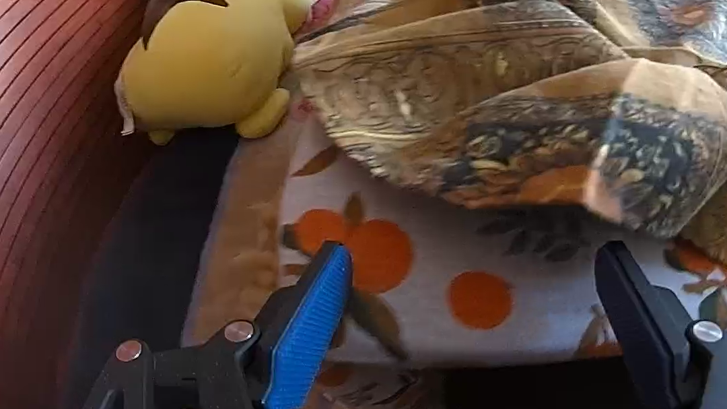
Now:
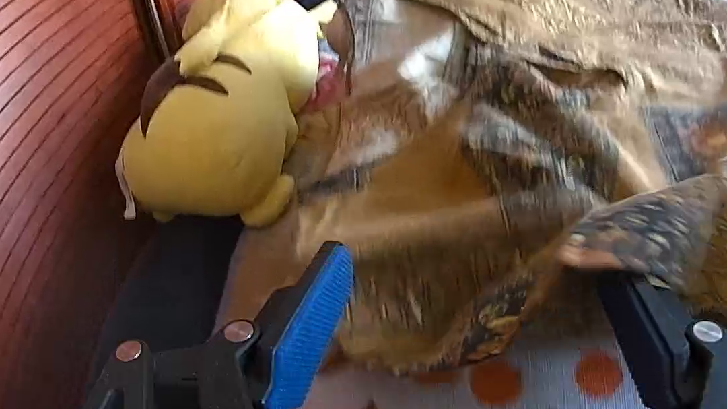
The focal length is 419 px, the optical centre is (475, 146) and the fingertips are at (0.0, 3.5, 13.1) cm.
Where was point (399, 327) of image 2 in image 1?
[386, 121]
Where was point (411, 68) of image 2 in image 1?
out of view
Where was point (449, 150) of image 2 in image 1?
out of view
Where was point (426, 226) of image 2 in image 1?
[416, 30]
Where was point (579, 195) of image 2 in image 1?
[559, 8]
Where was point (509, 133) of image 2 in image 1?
out of view
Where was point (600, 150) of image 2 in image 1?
[579, 1]
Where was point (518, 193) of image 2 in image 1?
[502, 3]
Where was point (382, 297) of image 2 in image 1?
[372, 94]
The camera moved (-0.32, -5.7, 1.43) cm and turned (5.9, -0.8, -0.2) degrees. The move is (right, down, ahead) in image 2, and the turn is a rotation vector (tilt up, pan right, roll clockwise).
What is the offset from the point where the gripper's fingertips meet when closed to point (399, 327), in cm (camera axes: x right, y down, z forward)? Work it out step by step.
In image 1: (386, 121)
Lens distortion: too large to triangulate
Depth ≈ 13.6 cm
Right of the camera ≈ -2.7 cm
Down from the camera ≈ 6.4 cm
Offset = (right, down, depth) - fingertips = (-2.7, 6.4, 13.6) - (0.0, 3.5, 13.1) = (-2.7, 2.9, 0.5) cm
Between the fingers? no
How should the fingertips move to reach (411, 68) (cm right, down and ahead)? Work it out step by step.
In image 1: out of view, so can't triangulate
Depth ≈ 23.5 cm
Right of the camera = (x - centre x) · depth / focal length = (411 - 475) · 23.5 / 419 = -3.6 cm
Down from the camera = (y - centre y) · depth / focal length = (68 - 146) · 23.5 / 419 = -4.4 cm
Offset = (right, down, depth) - fingertips = (-3.6, -4.4, 23.5) - (0.0, 3.5, 13.1) = (-3.6, -7.9, 10.4) cm
Between the fingers? no
